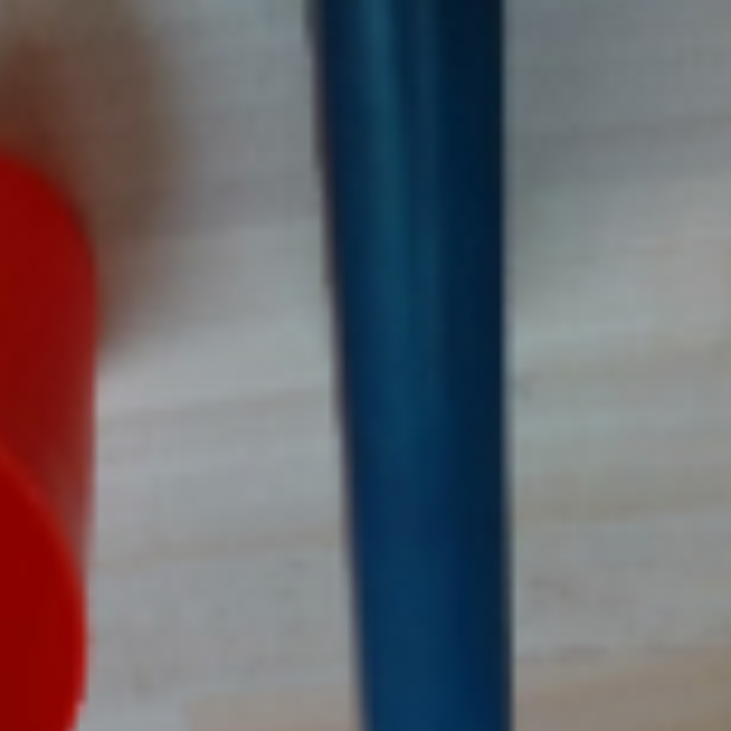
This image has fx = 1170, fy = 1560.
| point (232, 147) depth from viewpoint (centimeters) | 26.5 |
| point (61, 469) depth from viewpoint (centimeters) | 21.3 |
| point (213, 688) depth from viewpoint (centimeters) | 33.3 |
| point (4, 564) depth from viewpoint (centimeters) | 25.0 |
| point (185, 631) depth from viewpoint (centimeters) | 32.5 |
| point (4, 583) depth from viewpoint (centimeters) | 24.7 |
